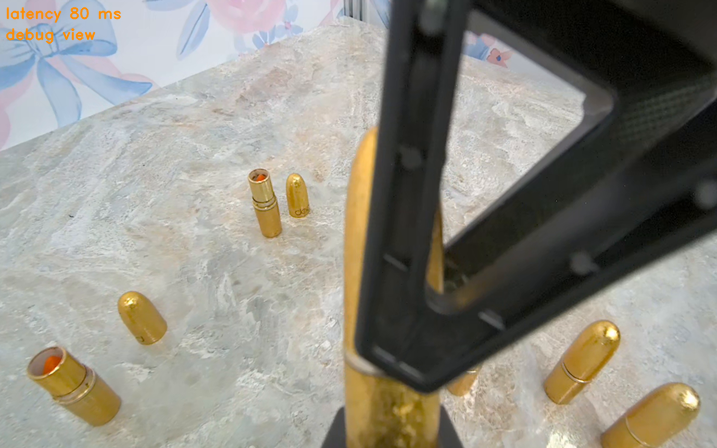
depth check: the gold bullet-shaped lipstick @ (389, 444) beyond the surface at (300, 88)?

No

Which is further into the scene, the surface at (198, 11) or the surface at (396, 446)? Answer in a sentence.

I'd go with the surface at (198, 11).

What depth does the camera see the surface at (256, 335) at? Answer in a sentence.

It's roughly 27.3 cm from the lens.

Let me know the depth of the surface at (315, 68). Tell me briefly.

Close to 55.7 cm.

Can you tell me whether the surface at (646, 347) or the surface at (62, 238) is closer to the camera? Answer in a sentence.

The surface at (646, 347) is closer to the camera.

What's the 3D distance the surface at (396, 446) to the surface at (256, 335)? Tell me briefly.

Roughly 22.4 cm in a straight line.

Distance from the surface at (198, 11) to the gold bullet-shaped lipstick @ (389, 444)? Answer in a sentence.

It comes to 60.7 cm.

